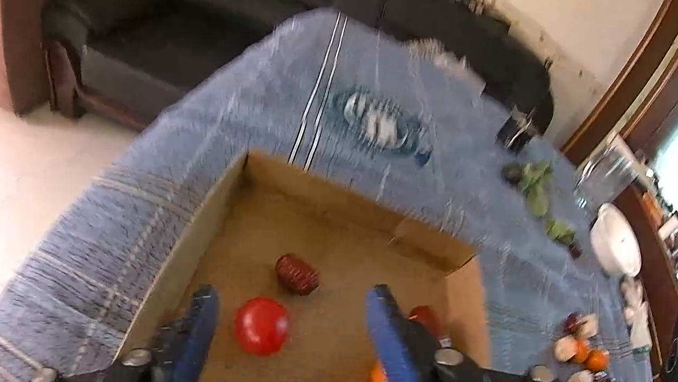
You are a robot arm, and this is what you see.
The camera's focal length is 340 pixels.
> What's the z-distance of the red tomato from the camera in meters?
~0.165 meters.
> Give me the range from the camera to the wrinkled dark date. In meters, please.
~0.206 meters.
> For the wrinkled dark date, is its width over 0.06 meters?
No.
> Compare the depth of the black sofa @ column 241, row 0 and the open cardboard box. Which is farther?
The black sofa.
